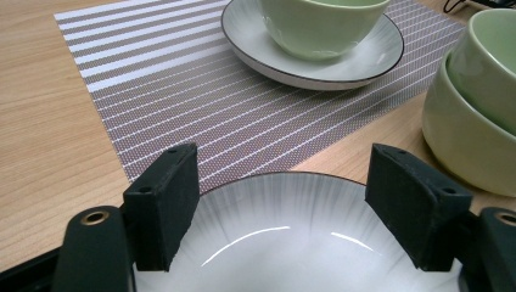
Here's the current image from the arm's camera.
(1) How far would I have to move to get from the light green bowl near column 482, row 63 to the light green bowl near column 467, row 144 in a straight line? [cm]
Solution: 4.8
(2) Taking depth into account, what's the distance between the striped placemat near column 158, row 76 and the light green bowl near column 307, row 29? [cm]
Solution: 13.9
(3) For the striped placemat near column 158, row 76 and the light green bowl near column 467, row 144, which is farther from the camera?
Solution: striped placemat
